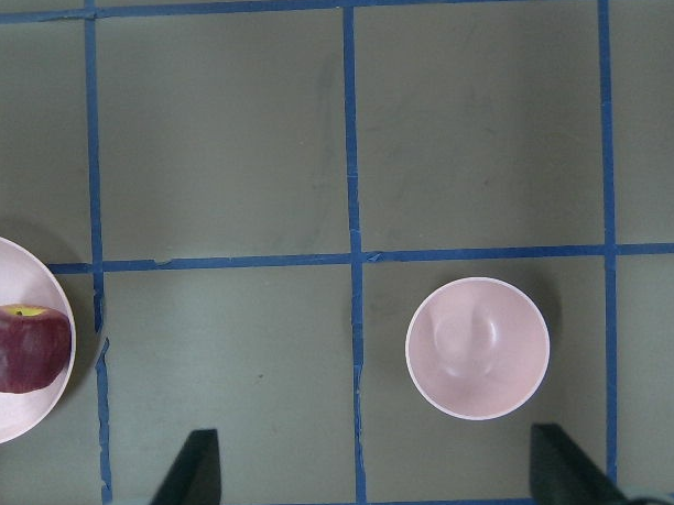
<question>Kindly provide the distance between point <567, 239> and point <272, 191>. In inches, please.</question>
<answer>10.8 in</answer>
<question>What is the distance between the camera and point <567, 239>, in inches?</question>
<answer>18.6 in</answer>
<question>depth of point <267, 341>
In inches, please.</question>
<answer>18.7 in</answer>
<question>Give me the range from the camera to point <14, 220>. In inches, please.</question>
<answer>18.7 in</answer>
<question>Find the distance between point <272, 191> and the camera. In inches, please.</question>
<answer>18.6 in</answer>
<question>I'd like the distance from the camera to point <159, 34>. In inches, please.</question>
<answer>18.5 in</answer>
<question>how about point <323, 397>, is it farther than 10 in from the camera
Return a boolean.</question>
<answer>true</answer>
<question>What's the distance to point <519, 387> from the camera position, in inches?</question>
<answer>17.5 in</answer>
